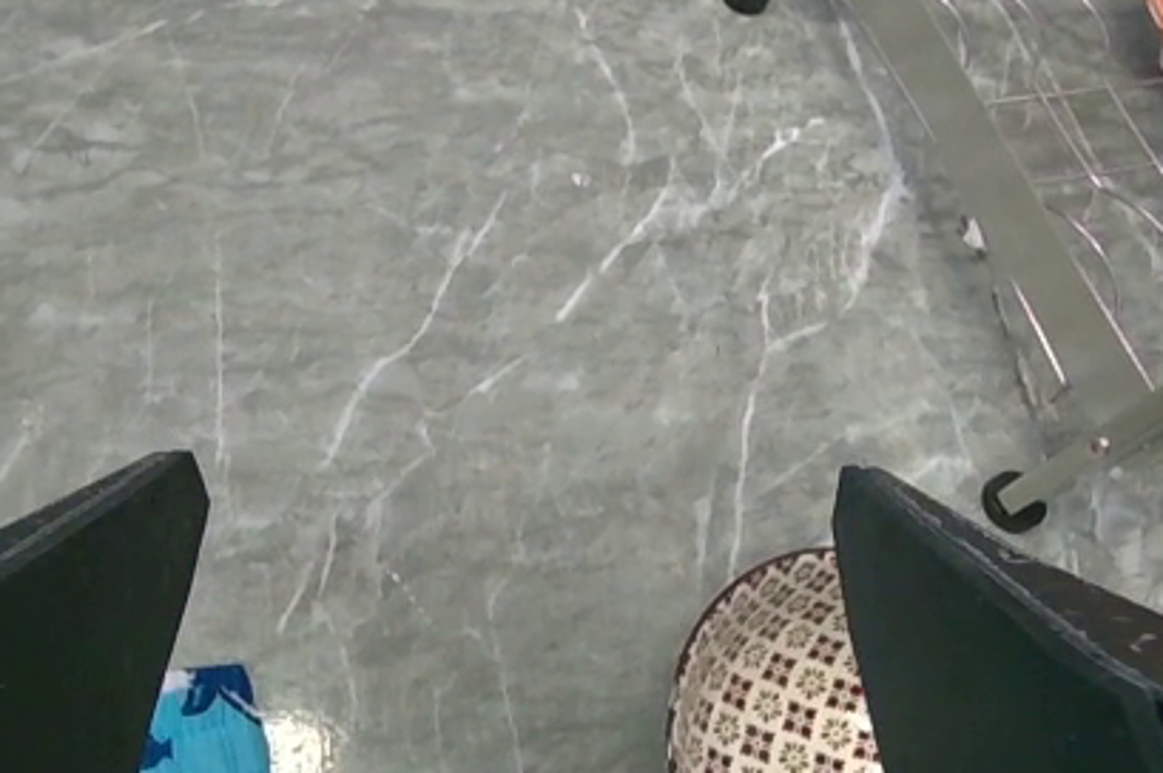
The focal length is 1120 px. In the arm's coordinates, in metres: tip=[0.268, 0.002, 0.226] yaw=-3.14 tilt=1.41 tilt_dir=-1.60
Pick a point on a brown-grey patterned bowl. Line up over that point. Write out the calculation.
Brown-grey patterned bowl: pixel (774, 757)
Where the gripper would land: (379, 764)
Gap right in the picture ≈ 0.122 m
Gap up in the picture ≈ 0.008 m
Picture right, in the arm's axes = (cos(yaw), sin(yaw)) = (cos(-3.14), sin(-3.14)) = (-1.000, -0.002)
Picture up, in the arm's axes = (-sin(yaw), cos(yaw)) = (0.002, -1.000)
Move = gap right * picture right + gap up * picture up = 0.122 * (-1.000, -0.002) + 0.008 * (0.002, -1.000) = (-0.122, -0.008) m
Target = tip + move = (0.268, 0.002) + (-0.122, -0.008) = (0.146, -0.006) m
Distance to move = sqrt((-0.122)^2 + (-0.008)^2) = 0.122 m
Lined up to begin with (within 0.02 m)? 0.122 >= 0.02, so no
